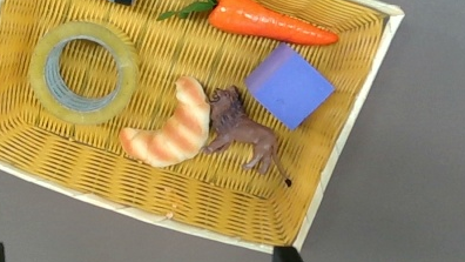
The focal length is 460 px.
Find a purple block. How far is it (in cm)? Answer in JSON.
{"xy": [285, 84], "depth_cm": 45.8}
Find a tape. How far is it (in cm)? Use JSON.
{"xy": [72, 107], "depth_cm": 49.3}
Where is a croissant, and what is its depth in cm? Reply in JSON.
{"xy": [172, 145], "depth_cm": 50.5}
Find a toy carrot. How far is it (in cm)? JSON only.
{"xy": [238, 15], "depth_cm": 47.0}
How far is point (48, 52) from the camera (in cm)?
47.0
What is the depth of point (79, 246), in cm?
58.3
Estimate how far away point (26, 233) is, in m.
0.58
